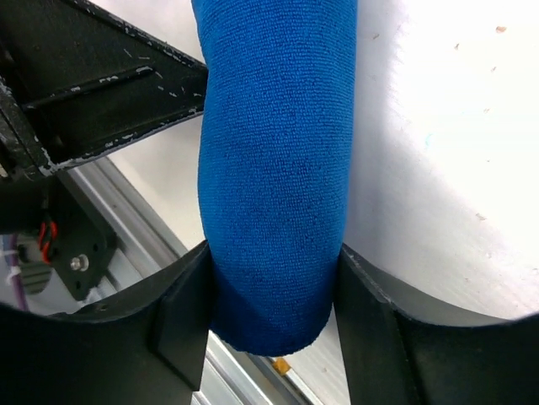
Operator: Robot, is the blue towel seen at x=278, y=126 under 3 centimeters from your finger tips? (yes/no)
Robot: No
